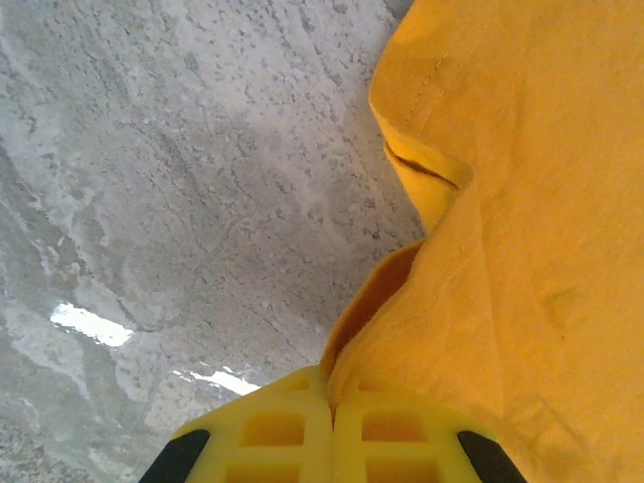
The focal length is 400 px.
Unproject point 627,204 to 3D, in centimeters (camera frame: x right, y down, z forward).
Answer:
(10.7, -1.3, 13.9)

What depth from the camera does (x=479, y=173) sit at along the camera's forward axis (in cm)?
12.6

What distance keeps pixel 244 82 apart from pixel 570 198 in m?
0.114

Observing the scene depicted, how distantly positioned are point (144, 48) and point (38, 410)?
0.101 metres

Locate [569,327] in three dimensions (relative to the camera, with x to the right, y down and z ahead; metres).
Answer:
(0.088, 0.031, 0.142)

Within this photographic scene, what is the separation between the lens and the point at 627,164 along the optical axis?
137 mm

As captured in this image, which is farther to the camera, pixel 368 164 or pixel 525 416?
pixel 525 416

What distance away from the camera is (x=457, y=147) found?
0.123 meters

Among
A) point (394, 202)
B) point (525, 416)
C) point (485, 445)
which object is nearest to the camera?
point (485, 445)

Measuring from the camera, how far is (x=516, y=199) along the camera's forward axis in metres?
0.131

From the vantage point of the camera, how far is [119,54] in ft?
0.318

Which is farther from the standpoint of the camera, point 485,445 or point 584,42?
point 584,42

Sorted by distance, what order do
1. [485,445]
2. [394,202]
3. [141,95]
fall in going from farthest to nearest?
1. [394,202]
2. [141,95]
3. [485,445]

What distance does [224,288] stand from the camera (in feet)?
0.374

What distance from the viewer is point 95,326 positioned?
0.108 m

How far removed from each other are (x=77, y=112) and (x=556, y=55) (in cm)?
14.2

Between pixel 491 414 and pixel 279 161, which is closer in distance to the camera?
pixel 279 161

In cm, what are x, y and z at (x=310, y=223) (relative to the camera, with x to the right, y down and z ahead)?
(-0.5, -0.5, 11.6)

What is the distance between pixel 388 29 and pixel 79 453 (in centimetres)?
15.1

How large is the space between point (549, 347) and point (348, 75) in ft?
0.388

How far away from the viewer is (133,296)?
108 mm

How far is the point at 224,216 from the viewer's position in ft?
0.362

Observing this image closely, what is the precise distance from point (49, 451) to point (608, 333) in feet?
0.619
